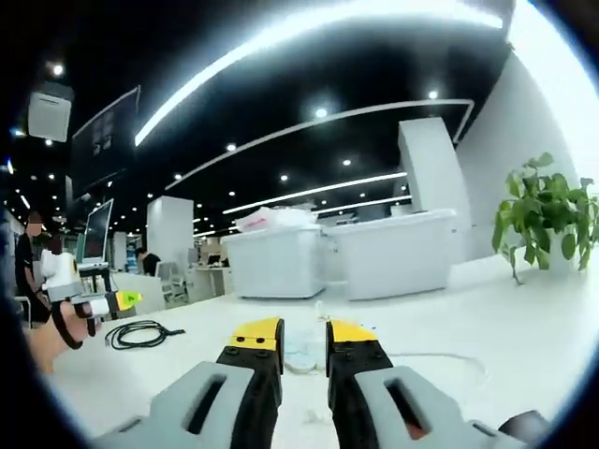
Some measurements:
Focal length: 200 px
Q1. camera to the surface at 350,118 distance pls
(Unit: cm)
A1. 297.1 cm

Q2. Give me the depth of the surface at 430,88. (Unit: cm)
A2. 200.6 cm

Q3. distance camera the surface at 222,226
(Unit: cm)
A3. 552.3 cm

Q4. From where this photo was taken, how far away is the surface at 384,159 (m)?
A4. 4.341 m

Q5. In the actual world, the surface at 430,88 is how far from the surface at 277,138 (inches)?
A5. 110.1 in

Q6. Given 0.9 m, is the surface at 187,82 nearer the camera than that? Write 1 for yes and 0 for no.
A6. 0

